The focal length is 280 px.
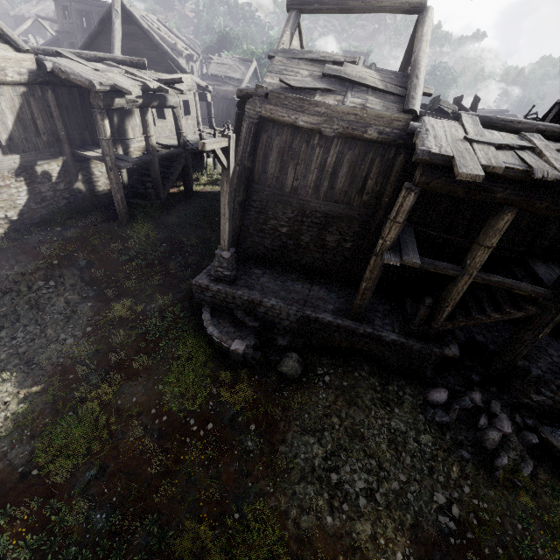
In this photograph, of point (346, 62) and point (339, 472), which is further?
point (346, 62)

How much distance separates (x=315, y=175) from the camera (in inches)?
371

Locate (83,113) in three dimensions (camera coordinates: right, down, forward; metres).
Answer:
(-8.13, -6.90, 11.59)

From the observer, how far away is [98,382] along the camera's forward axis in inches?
321

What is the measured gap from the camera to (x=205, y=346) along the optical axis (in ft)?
29.6

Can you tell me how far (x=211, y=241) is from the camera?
1338cm

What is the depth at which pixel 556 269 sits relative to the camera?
8.45m

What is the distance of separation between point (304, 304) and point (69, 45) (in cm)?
3989

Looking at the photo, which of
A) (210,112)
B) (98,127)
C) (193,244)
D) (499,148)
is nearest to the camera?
(499,148)

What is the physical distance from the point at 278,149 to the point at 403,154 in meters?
3.91

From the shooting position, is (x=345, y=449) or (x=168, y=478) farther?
(x=345, y=449)

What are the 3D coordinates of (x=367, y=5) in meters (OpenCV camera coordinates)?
(3.13, -9.85, 10.05)

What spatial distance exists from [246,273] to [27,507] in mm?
8228

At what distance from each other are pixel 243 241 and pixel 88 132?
8243mm

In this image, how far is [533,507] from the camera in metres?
7.02

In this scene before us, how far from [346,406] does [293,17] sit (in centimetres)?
1389

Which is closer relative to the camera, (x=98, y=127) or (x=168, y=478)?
(x=168, y=478)

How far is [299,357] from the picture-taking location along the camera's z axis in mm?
9172

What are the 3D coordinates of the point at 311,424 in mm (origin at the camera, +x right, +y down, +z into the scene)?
(902, 4091, 7910)

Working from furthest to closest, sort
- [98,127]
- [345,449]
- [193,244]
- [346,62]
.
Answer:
[193,244] > [98,127] > [346,62] > [345,449]

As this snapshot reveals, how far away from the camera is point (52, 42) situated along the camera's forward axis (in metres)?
31.2

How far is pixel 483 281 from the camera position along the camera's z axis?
24.9ft

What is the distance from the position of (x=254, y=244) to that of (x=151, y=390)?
6257 mm
